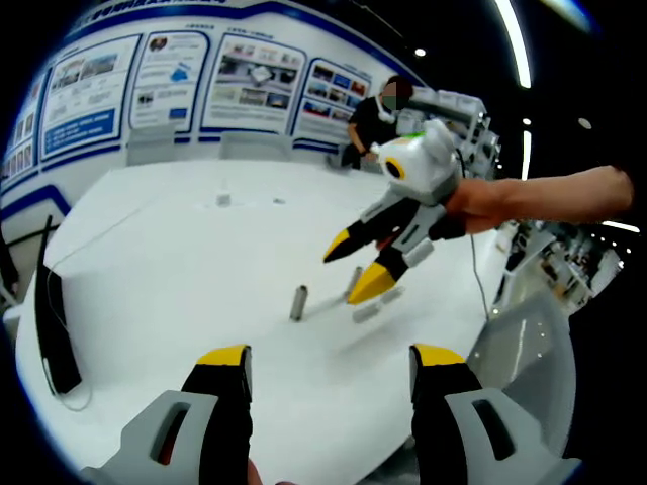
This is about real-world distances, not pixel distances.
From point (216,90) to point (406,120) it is 2.33 m.
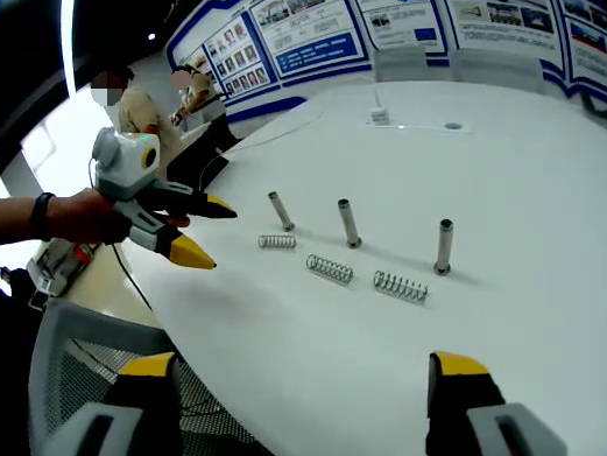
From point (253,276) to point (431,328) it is 0.21 m.
